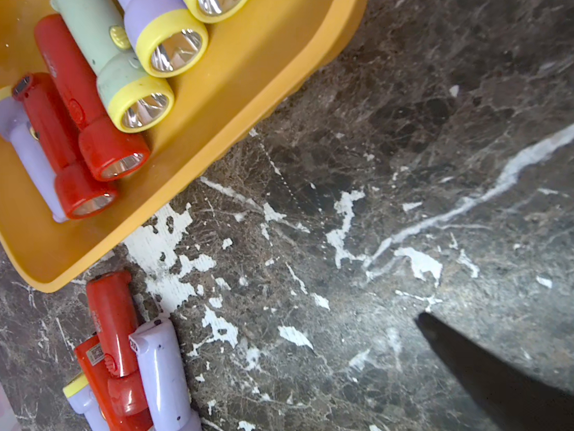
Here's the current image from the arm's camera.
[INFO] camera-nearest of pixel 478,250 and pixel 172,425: pixel 478,250
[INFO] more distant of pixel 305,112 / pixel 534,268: pixel 305,112
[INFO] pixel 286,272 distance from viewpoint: 23.6 centimetres
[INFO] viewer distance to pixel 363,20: 20.1 centimetres
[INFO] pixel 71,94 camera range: 22.8 centimetres
